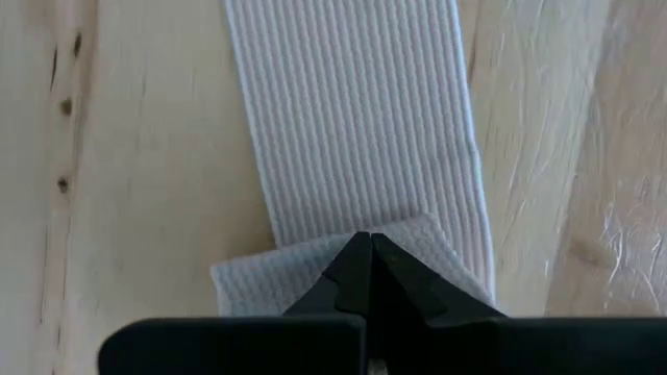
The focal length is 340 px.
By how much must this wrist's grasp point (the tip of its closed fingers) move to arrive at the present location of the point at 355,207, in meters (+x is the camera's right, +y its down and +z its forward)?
(-0.005, -0.012, 0.005)

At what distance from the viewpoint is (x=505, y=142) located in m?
0.12

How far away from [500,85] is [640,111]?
50 millimetres

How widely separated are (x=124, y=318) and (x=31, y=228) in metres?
0.04

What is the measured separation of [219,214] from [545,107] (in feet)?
0.39

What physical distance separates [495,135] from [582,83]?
1.34 inches

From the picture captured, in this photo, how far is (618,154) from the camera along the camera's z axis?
0.382ft

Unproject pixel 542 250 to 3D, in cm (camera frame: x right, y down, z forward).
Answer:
(7.3, 2.2, 12.0)

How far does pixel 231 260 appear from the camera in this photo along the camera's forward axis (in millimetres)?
113

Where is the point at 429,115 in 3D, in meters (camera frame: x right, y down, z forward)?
(0.031, -0.025, 0.114)

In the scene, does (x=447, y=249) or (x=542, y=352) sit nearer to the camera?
(x=542, y=352)

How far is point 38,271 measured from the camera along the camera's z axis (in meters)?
0.12

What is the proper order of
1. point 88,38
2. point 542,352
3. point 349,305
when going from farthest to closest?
point 88,38 → point 349,305 → point 542,352

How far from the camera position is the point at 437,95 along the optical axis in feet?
0.37

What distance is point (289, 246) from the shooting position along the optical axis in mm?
114

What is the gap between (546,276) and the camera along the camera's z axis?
121mm

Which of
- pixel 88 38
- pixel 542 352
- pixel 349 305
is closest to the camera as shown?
pixel 542 352

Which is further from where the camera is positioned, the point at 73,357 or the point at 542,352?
the point at 73,357

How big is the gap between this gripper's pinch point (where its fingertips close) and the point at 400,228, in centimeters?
1.2

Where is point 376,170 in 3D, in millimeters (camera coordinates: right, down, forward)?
(13, -6, 113)

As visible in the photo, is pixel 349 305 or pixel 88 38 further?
pixel 88 38

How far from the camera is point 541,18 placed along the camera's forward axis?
111mm

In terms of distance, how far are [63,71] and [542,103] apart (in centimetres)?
16.3

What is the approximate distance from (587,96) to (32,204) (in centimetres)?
19.6

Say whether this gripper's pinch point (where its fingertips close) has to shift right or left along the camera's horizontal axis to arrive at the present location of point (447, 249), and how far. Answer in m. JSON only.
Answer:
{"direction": "right", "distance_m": 0.025}

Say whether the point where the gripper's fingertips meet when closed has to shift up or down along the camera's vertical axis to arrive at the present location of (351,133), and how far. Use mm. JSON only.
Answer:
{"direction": "up", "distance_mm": 37}

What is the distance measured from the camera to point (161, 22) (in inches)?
4.36
